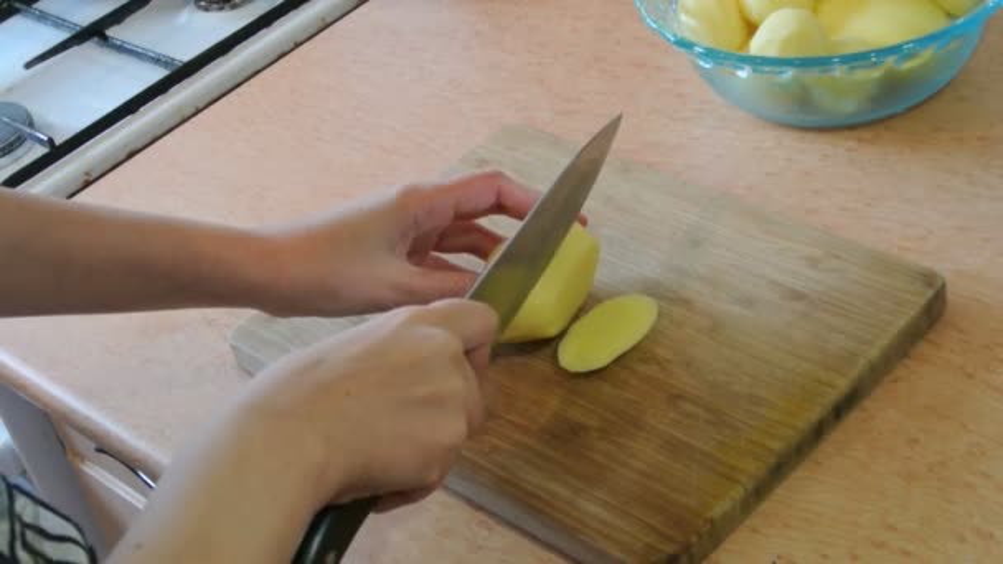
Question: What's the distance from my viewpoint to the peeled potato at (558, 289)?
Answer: 0.910 m

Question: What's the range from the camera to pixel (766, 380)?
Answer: 0.883 m

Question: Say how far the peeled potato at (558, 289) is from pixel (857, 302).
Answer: 0.140 m

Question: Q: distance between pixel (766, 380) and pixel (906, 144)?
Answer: 0.190 m

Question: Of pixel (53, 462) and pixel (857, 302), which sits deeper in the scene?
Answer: Pixel (53, 462)

